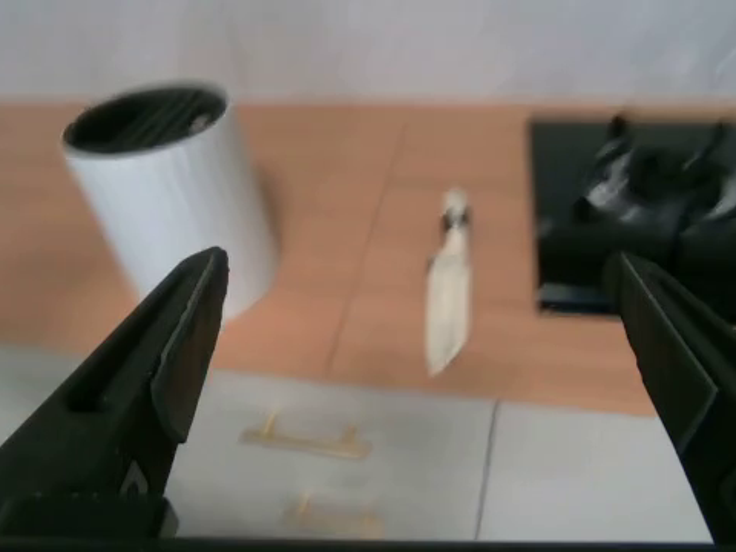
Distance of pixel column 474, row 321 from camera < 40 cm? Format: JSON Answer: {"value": false}
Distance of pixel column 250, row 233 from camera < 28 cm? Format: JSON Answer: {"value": false}
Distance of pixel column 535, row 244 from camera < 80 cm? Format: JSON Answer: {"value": true}
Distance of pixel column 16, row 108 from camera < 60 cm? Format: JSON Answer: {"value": false}
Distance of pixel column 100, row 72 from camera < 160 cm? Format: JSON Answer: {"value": true}
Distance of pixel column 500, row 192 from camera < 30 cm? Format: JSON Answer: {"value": false}
